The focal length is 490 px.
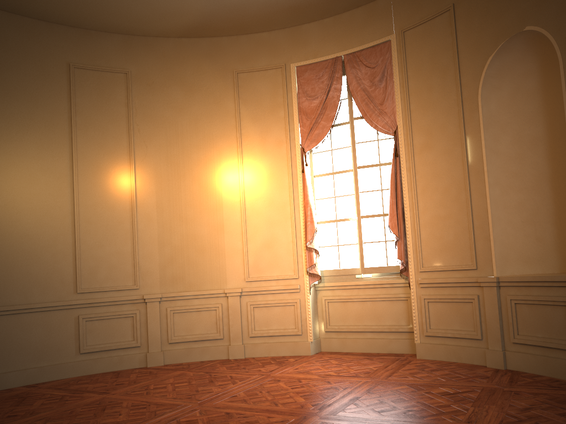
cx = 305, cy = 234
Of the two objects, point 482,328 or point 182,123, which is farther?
point 182,123

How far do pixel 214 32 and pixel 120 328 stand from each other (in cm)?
399

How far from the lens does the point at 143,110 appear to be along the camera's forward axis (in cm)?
635

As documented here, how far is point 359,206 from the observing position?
6.06 m

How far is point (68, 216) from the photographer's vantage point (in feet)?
19.2

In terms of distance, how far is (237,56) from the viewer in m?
6.55

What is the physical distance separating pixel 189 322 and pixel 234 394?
206cm

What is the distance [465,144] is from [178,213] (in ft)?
11.8

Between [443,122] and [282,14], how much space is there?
2.48 m

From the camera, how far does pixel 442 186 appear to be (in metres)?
5.32

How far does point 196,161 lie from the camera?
21.1ft

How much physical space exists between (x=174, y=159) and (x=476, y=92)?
3.75 meters

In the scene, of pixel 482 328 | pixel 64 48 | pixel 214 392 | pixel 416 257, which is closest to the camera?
pixel 214 392

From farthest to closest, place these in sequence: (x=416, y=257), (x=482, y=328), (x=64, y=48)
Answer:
(x=64, y=48), (x=416, y=257), (x=482, y=328)

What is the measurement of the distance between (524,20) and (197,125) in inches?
157

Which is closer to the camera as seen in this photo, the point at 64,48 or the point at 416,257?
the point at 416,257

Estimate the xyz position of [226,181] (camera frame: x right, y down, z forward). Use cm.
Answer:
(-103, -69, 644)

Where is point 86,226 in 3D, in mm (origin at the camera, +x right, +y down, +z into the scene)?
(-2661, -104, 5951)

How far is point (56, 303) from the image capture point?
566cm

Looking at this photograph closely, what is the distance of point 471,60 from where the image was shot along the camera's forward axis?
502cm

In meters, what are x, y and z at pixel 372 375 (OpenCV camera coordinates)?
(0.65, 1.38, 4.80)

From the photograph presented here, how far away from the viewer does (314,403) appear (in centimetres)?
393

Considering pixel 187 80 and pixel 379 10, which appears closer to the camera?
pixel 379 10
